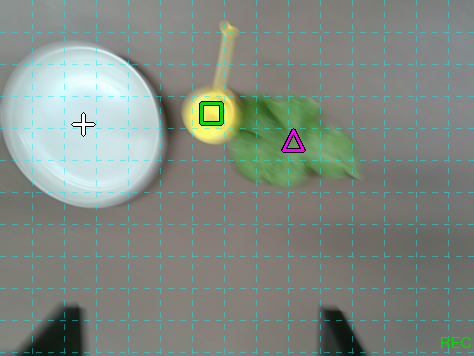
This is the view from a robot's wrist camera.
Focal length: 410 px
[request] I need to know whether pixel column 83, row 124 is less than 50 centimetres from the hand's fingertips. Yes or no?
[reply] Yes.
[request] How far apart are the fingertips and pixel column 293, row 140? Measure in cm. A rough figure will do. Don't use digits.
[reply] Thirty-six centimetres.
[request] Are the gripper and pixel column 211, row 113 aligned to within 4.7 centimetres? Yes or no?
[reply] No.
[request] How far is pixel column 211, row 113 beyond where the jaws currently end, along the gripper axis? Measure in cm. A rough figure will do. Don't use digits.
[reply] Twenty centimetres.
